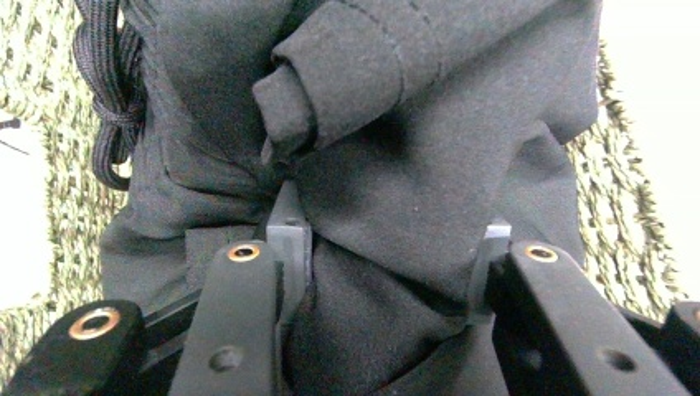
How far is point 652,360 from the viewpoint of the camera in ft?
0.164

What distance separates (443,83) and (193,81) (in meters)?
0.052

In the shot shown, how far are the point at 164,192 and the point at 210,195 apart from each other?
1.3cm

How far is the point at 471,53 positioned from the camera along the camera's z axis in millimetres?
67

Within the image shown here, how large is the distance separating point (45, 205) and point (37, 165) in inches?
0.75

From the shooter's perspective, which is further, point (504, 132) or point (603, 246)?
point (603, 246)

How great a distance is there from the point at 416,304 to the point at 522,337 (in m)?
0.023

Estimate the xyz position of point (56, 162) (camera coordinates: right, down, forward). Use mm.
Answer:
(-141, -17, 172)

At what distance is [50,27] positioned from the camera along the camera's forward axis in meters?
0.188

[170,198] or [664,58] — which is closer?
[170,198]

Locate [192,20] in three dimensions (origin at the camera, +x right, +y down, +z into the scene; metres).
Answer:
(-0.030, -0.034, 0.068)

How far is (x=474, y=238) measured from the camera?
0.080 meters

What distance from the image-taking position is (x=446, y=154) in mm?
76

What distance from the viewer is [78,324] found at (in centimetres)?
5.7

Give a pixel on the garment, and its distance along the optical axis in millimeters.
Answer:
(430, 124), 75 millimeters

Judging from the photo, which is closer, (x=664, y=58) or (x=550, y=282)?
(x=550, y=282)

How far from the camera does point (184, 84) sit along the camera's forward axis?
0.247 feet

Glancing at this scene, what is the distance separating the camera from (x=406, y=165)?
7.9 cm

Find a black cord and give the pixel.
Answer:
(103, 91)
